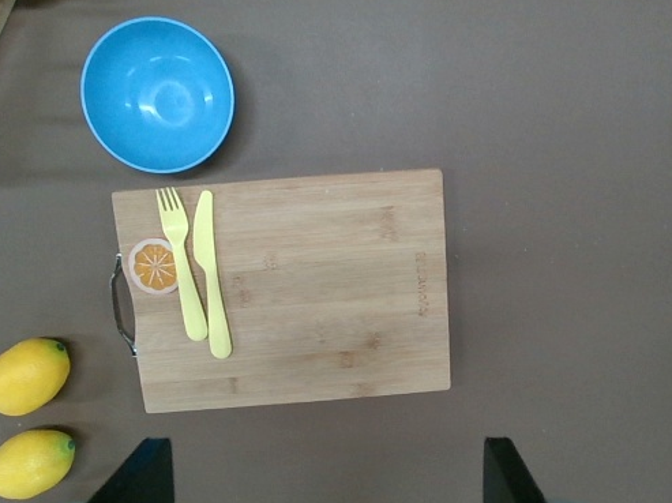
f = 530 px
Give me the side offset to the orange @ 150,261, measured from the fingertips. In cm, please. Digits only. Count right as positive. -20.3
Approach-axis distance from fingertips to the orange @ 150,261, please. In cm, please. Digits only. 36.7
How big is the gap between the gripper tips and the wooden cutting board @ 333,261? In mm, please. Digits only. 377
